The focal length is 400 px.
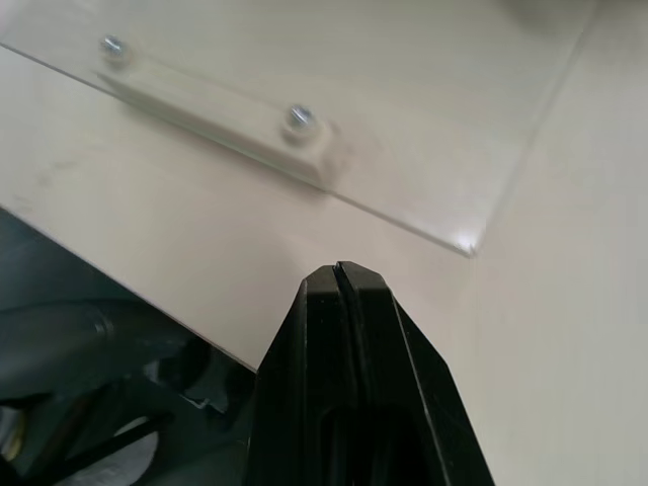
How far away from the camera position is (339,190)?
0.150 meters

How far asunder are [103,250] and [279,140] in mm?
92

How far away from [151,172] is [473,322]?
146mm

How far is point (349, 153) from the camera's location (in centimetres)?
15.4

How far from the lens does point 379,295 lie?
73mm

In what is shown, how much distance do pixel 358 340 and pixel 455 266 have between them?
0.075 m

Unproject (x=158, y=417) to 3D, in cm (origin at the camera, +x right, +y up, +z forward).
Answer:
(-33.4, -36.9, 83.5)

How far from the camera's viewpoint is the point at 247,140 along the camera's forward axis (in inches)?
6.19

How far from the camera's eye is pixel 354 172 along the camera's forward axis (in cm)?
15.1

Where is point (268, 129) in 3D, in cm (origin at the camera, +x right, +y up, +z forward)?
(-1.9, 4.3, 15.3)

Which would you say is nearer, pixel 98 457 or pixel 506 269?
pixel 506 269

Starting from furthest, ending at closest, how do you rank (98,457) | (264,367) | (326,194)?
(98,457), (326,194), (264,367)

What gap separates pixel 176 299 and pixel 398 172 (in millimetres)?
96

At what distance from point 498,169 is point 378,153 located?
0.043 metres

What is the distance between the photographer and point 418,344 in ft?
0.220

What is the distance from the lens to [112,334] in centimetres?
44.5

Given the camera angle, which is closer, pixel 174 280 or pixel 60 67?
pixel 174 280

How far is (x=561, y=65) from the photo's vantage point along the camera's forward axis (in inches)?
5.87

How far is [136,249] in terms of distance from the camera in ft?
0.551

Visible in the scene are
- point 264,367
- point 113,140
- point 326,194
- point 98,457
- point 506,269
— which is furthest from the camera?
point 98,457

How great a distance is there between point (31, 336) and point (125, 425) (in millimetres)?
553

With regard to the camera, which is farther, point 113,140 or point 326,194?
point 113,140

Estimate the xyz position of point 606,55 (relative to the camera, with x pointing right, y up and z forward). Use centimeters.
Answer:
(10.8, 7.0, 14.7)
